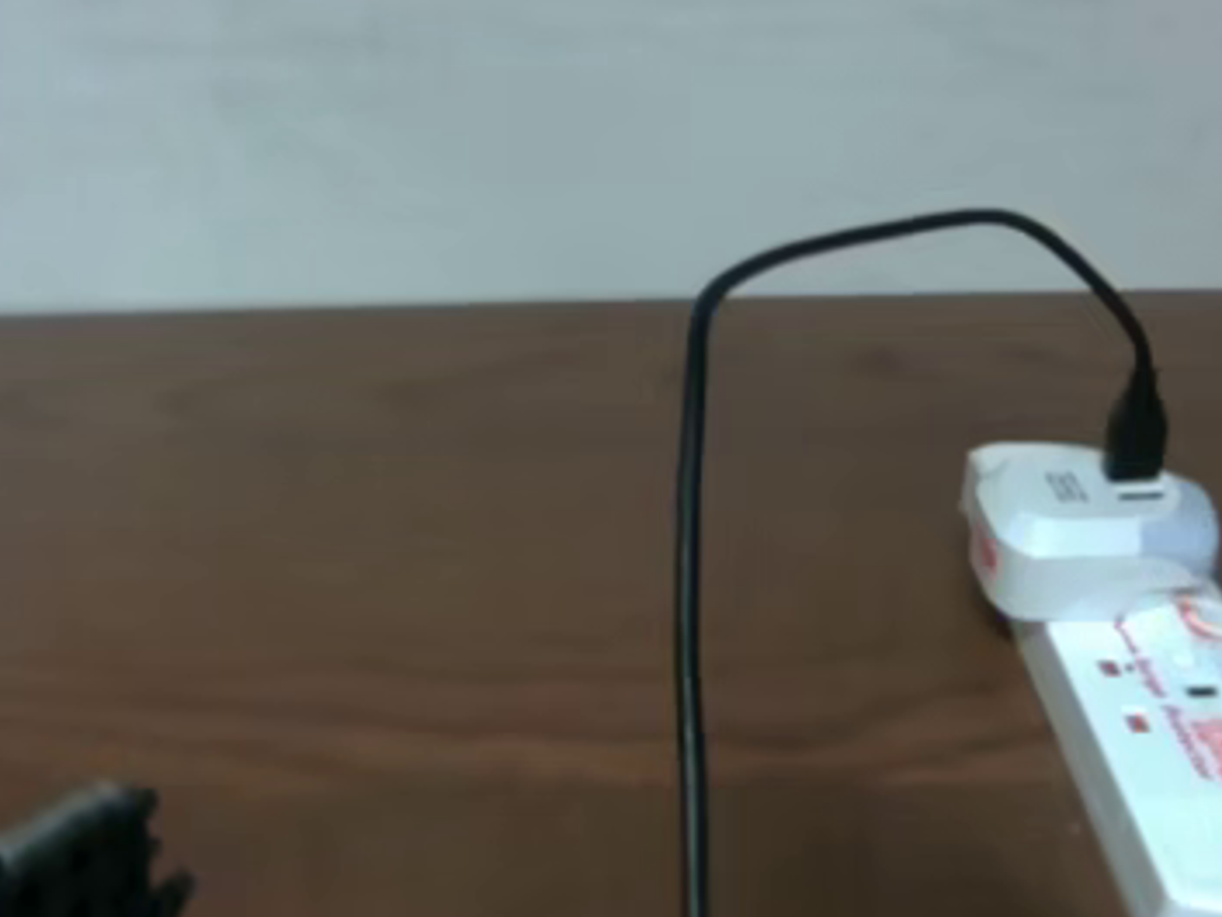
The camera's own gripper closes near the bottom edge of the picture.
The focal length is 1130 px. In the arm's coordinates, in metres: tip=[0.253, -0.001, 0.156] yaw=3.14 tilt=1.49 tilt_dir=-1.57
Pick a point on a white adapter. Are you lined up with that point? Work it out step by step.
White adapter: at (1171, 710)
Where the gripper would land, going straight down: below the picture
Gap right in the picture ≈ 0.132 m
Gap up in the picture ≈ 0.167 m
Picture right, in the arm's axes = (cos(yaw), sin(yaw)) = (cos(3.14), sin(3.14)) = (-1.000, 0.002)
Picture up, in the arm's axes = (-sin(yaw), cos(yaw)) = (-0.002, -1.000)
Move = gap right × picture right + gap up × picture up = 0.132 × (-1.000, 0.002) + 0.167 × (-0.002, -1.000) = (-0.132, -0.167) m
Target = tip + move = (0.253, -0.001) + (-0.132, -0.167) = (0.121, -0.168) m
Distance to move = √((-0.132)² + (-0.167)²) = 0.213 m
Lined up (within 0.02 m)? 0.213 ≥ 0.02, so no
